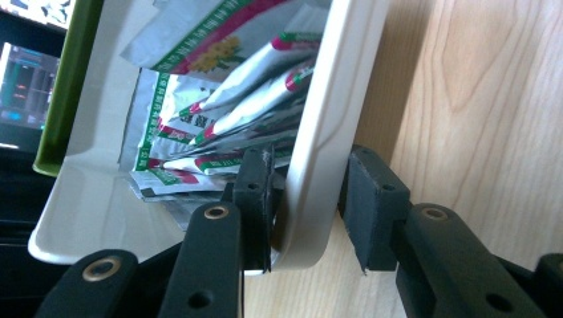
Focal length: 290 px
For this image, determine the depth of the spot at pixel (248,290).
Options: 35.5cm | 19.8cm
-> 19.8cm
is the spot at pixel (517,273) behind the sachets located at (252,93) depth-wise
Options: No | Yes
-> No
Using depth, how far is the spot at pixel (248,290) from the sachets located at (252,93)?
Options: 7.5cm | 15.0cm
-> 15.0cm
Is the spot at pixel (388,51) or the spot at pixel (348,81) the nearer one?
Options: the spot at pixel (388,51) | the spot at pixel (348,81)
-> the spot at pixel (348,81)
